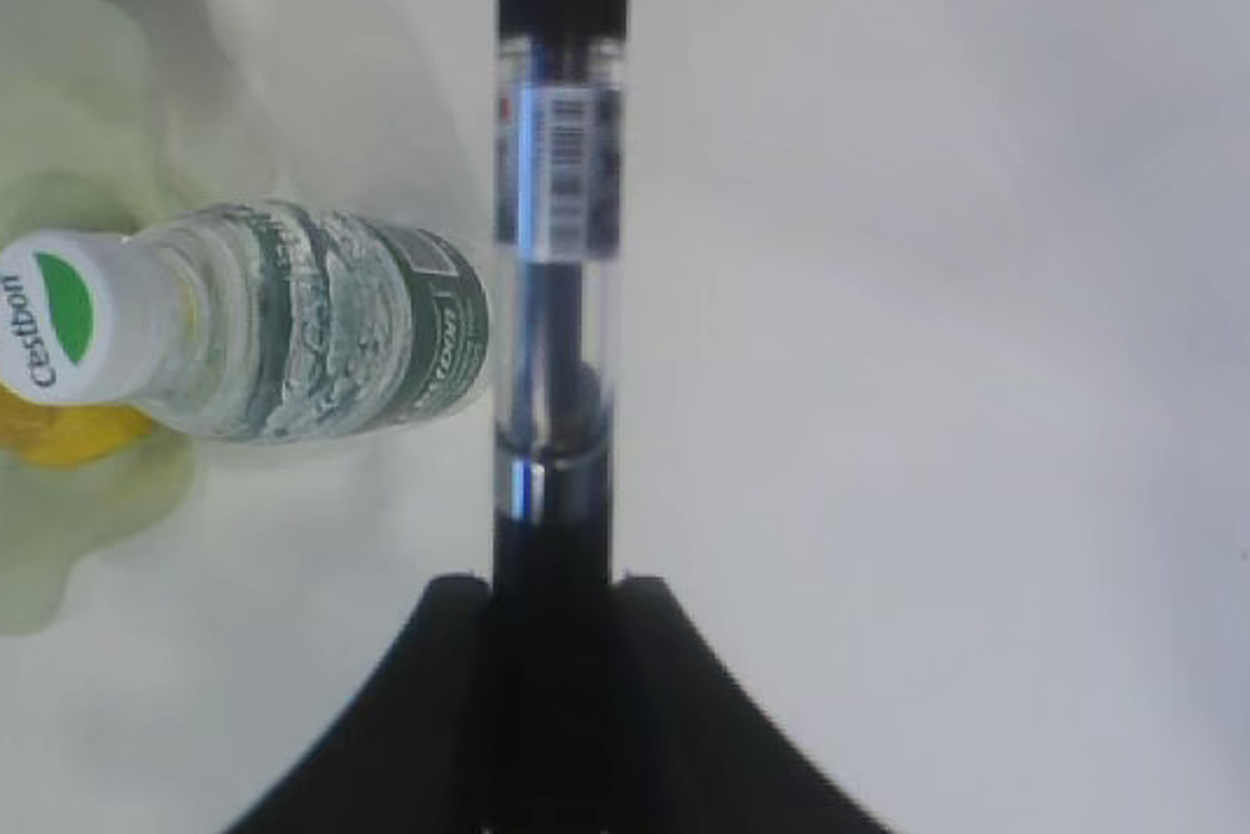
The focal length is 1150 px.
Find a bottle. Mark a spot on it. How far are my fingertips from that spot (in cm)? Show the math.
Where the fingertips would meet: at (548, 662), depth ~ 12.0 cm
Bottle: at (269, 321), depth ~ 24.8 cm
Forward = object depth - fingertip depth = 24.8 - 12.0 = 12.8 cm
Right of the fingertips ~ -5.8 cm
Down from the fingertips ~ -4.0 cm
Straight-line distance = sqrt(forward**2 + right**2 + down**2) = sqrt(12.8**2 + (-5.8)**2 + (-4.0)**2) = 14.6 cm
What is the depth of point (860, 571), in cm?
33.2
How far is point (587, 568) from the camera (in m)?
0.103
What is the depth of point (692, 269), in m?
0.346
